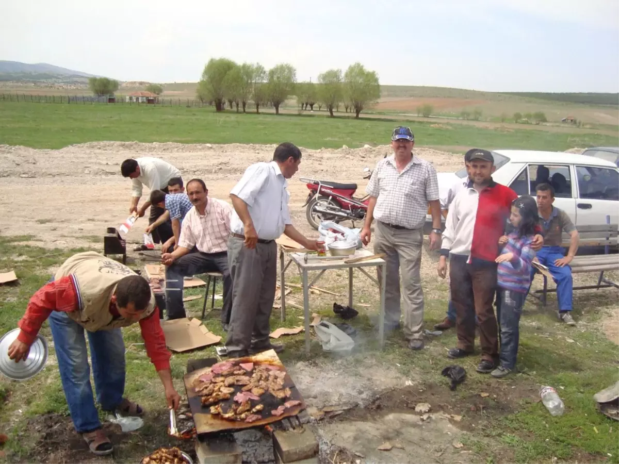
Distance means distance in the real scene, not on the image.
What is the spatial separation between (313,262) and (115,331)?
6.63 feet

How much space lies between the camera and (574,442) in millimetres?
3867

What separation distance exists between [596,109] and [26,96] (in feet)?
228

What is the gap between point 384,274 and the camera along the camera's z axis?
5.23 m

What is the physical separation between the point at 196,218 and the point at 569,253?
14.9ft

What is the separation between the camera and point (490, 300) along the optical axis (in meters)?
4.89

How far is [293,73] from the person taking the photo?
6812cm

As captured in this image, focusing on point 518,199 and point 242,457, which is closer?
point 242,457

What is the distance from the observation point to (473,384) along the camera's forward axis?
4684 mm

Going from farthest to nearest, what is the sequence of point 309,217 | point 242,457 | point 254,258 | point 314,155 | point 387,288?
point 314,155 > point 309,217 > point 387,288 > point 254,258 > point 242,457

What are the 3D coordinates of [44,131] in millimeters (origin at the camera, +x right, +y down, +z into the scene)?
(-13179, -4992, 25828)

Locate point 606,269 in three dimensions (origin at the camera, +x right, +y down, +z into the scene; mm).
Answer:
(3916, 499, 6836)

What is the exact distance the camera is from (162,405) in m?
4.18

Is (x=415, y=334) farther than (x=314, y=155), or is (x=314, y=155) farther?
(x=314, y=155)

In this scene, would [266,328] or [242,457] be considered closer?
[242,457]

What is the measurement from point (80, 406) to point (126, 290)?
1056mm

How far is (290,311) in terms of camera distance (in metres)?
6.38

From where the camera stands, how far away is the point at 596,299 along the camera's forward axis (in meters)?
7.18

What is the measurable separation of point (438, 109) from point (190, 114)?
33838 mm

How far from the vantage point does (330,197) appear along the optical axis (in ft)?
33.0

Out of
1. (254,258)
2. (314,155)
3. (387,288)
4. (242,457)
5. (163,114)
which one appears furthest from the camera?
(163,114)

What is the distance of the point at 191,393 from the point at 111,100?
77613 millimetres

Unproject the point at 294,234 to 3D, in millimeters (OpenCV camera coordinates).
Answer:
(-148, 23, 5055)
